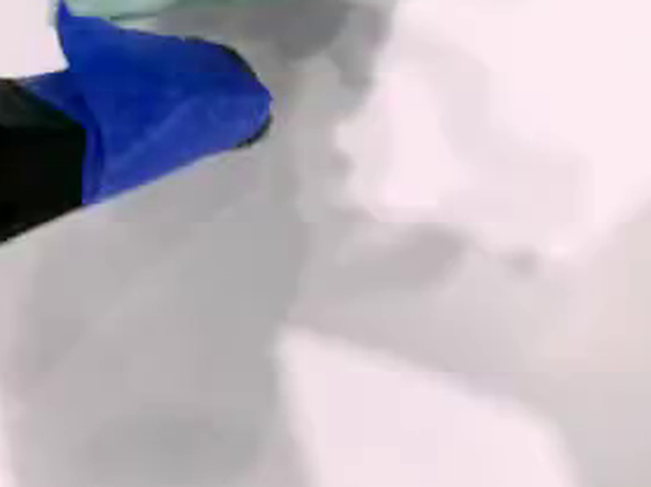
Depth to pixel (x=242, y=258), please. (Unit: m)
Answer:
0.102 metres.
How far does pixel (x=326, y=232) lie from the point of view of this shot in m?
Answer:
0.097 metres or so.
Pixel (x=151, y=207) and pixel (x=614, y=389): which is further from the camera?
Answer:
The more distant is pixel (x=151, y=207).
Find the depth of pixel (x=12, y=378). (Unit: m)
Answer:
0.122 metres.
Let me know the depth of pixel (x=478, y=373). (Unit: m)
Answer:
Roughly 0.092 metres from the viewpoint.
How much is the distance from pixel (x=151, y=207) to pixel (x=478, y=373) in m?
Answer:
It comes to 0.042 metres.
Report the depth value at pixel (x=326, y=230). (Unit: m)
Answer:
Looks like 0.097 metres.
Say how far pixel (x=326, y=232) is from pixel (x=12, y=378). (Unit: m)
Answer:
Roughly 0.052 metres in a straight line.
